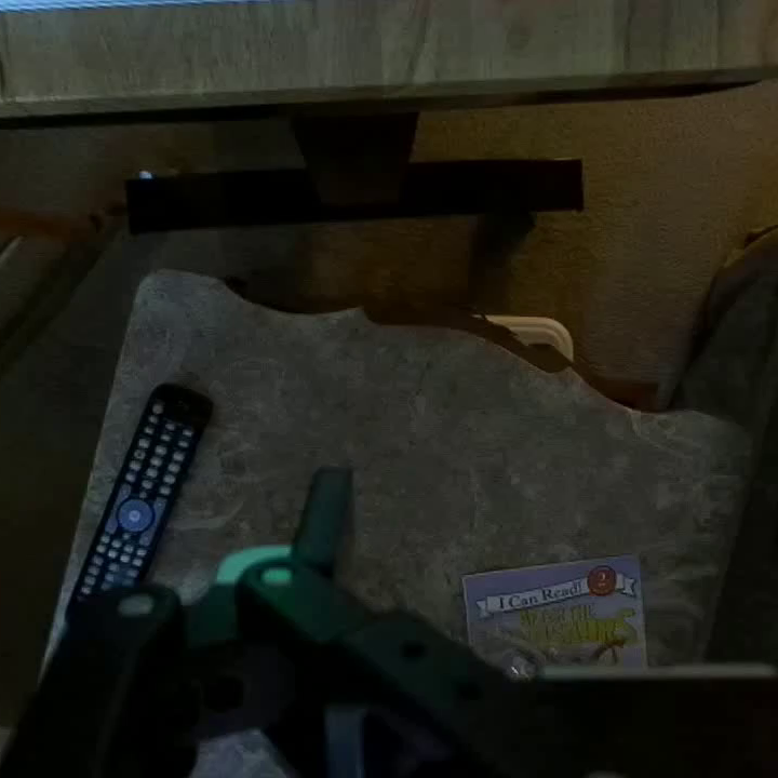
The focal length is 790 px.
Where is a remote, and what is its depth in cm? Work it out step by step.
Position in the image: (147, 492)
Opposite edges: (113, 489), (168, 511)
Size in pixels = sqrt((168 - 113)**2 + (511 - 489)**2) = 59 px
Physical size ~ 4.7 cm
Depth = focal length * physical size / size in pixels = 790 * 4.7 / 59 = 62.9 cm
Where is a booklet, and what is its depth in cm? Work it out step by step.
Position in the image: (557, 609)
Opposite edges: (465, 624), (643, 610)
Size in pixels = sqrt((643 - 465)**2 + (624 - 610)**2) = 179 px
Physical size ~ 15.5 cm
Depth = focal length * physical size / size in pixels = 790 * 15.5 / 179 = 68.4 cm
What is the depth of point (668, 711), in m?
0.09
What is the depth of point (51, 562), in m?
1.26
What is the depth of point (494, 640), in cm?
67.1
